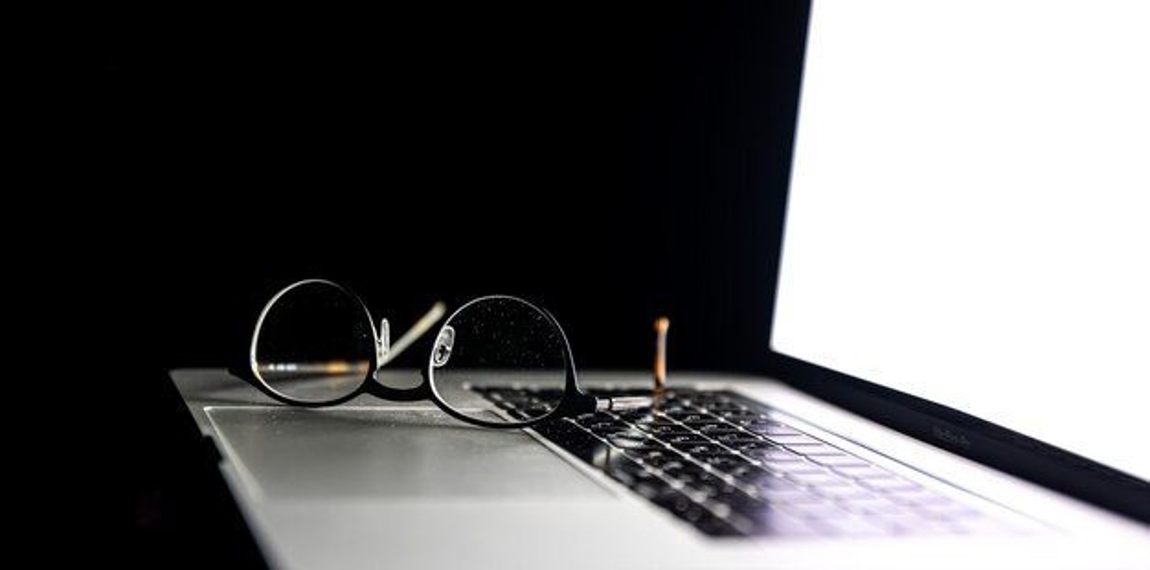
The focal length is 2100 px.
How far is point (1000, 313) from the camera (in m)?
0.663
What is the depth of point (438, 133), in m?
0.852
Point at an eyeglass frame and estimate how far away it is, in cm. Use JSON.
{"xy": [427, 390], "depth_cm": 71.1}
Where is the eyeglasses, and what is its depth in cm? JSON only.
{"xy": [454, 372], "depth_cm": 72.6}
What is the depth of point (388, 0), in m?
0.835
